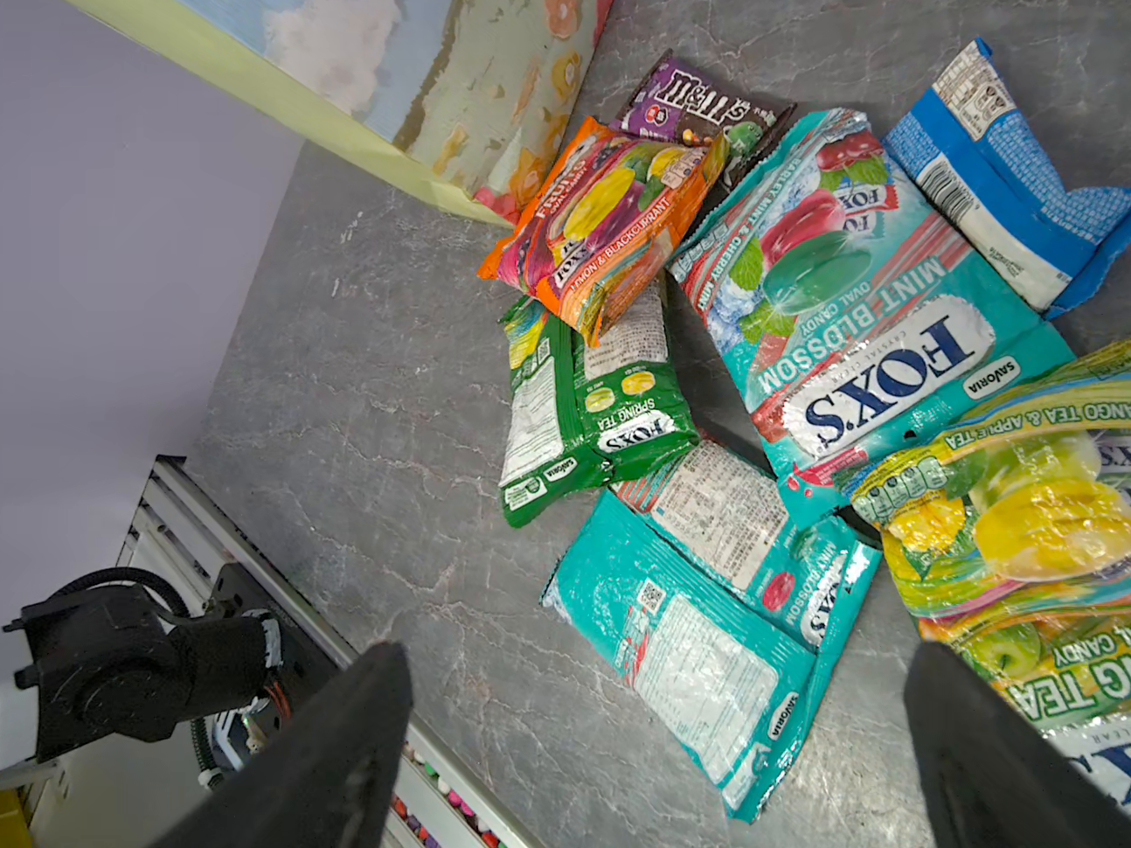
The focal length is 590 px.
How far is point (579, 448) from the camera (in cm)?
31.5
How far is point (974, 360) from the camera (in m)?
0.255
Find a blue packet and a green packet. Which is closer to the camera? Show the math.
Blue packet: pixel (1051, 237), depth: about 24.1 cm
Green packet: pixel (603, 419), depth: about 30.8 cm
Compare the depths: 24.1 < 30.8
Answer: blue packet
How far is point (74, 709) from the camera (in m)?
0.349
